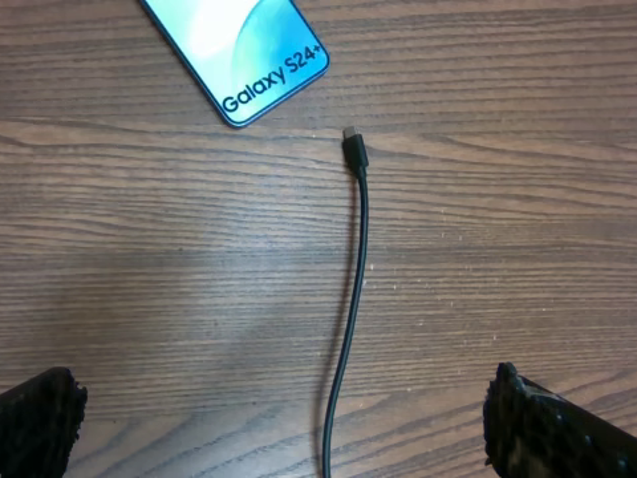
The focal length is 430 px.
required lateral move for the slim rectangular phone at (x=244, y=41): left
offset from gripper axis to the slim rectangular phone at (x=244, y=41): 25 mm left, then 65 mm up
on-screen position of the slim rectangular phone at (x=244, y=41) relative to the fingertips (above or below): above
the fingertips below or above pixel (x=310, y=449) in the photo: above
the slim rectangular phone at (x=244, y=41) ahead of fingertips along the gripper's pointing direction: 204 mm
